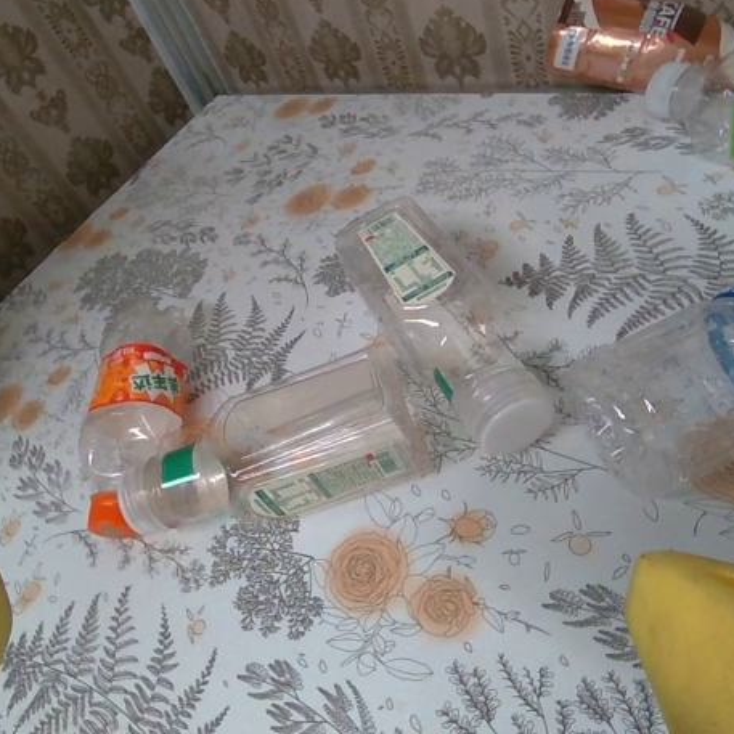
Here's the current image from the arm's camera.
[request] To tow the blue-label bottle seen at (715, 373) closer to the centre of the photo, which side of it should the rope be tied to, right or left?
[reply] left
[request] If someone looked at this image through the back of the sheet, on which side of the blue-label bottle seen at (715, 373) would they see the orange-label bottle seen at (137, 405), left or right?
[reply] right
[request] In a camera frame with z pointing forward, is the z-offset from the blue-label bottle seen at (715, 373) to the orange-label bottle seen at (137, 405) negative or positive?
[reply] positive
